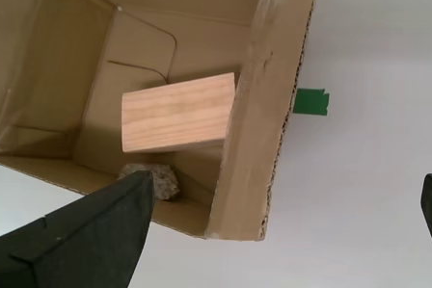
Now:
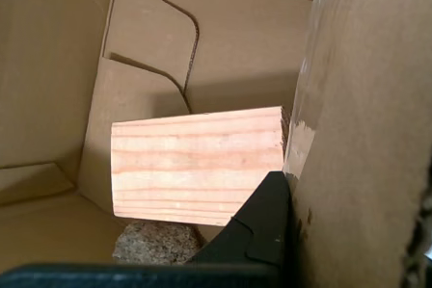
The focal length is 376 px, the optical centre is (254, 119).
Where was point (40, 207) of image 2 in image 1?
[52, 162]
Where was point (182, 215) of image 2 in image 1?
[174, 140]
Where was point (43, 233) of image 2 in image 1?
[63, 172]
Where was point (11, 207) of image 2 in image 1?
[32, 159]
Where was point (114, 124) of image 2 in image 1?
[124, 94]
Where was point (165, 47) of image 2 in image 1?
[152, 54]
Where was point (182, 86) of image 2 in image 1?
[165, 76]
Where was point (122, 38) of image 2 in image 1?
[118, 50]
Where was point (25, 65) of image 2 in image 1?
[57, 58]
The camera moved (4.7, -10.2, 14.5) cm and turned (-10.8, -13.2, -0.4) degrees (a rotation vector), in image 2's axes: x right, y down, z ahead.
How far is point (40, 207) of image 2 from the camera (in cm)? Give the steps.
Match in image 1: (52, 162)
Lens distortion: small
With the camera's turn undone = (52, 162) rotated by (10.8, 13.2, 0.4) degrees = (153, 89)
Disparity in y = 89 - 207 = -118 px
Pixels from centre = 89 - 119 = -30 px
Depth = (focal length · move down - pixels from centre · move ahead) / disparity = (376 · (-10.2) - (-30) · 14.5) / (-118) = (-3835.2 - (-435)) / (-118) = -3400.2 / (-118) = 28.8 cm
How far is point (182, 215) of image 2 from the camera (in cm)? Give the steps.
Match in image 1: (174, 140)
Lens distortion: small
With the camera's turn undone = (174, 140) rotated by (10.8, 13.2, 0.4) degrees = (262, 69)
Disparity in y = 69 - 215 = -146 px
Pixels from centre = 69 - 119 = -50 px
Depth = (focal length · move down - pixels from centre · move ahead) / disparity = (376 · (-10.2) - (-50) · 14.5) / (-146) = (-3835.2 - (-725)) / (-146) = -3110.2 / (-146) = 21.3 cm
